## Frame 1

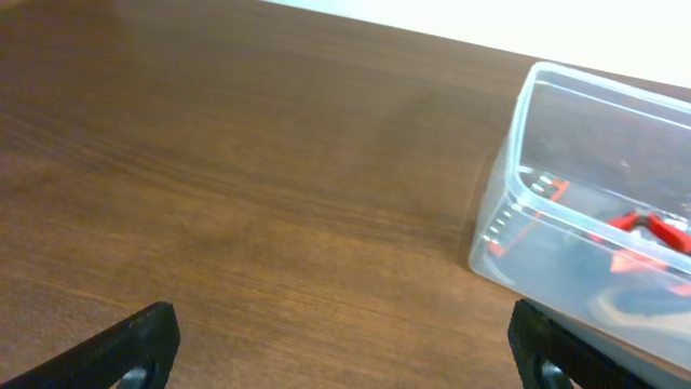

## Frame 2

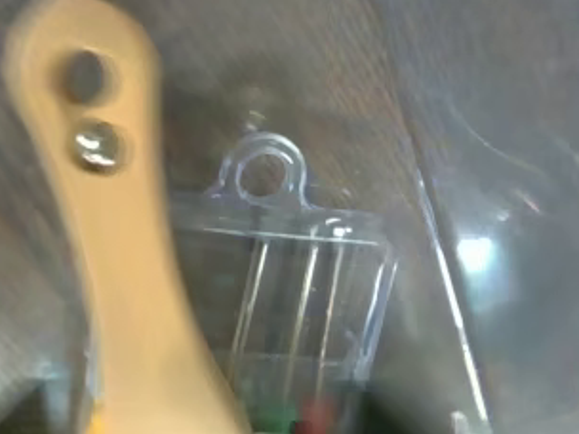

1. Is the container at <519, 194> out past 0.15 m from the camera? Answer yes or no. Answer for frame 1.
Yes
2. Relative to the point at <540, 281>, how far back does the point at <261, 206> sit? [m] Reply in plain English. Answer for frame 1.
My estimate is 0.051 m.
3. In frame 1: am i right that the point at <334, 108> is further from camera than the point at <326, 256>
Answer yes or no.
Yes
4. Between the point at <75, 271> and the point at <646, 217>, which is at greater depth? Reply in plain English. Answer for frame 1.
The point at <646, 217> is deeper.
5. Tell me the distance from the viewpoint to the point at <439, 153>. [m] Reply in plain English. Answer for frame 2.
It's about 0.178 m away.
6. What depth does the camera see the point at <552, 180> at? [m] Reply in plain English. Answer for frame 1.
Somewhere near 0.354 m.
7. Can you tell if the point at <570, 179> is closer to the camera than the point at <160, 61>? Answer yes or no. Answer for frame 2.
No
